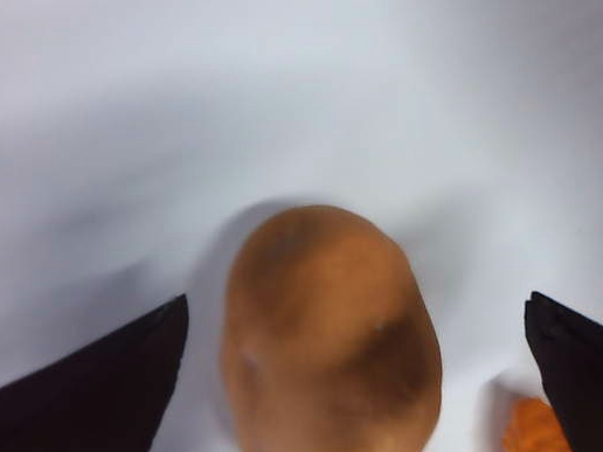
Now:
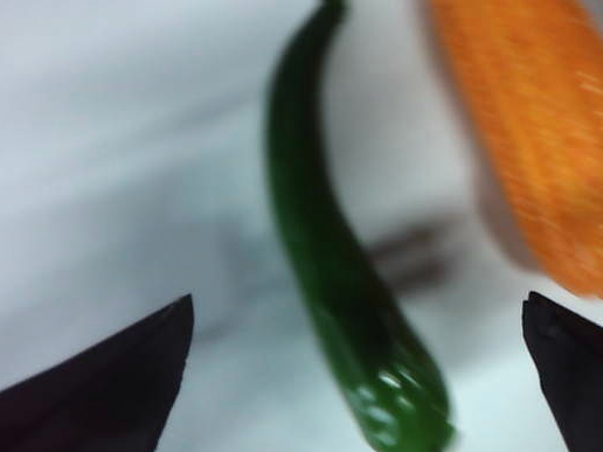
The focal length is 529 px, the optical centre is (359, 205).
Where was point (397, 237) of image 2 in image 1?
out of view
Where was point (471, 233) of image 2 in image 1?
out of view
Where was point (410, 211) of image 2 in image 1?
out of view
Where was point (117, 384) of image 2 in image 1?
on the gripper
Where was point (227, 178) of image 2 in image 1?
out of view
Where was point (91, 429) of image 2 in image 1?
on the gripper
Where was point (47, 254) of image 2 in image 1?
out of view
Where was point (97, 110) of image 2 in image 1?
out of view
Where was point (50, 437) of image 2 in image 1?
on the gripper
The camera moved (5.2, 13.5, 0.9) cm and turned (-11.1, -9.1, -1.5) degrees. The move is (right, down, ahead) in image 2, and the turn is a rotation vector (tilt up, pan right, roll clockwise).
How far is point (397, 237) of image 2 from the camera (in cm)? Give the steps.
Match in image 1: out of view, so can't triangulate
Depth by eye: about 19.9 cm
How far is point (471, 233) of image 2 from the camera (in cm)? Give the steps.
Match in image 1: out of view, so can't triangulate
Depth by eye: about 20.1 cm
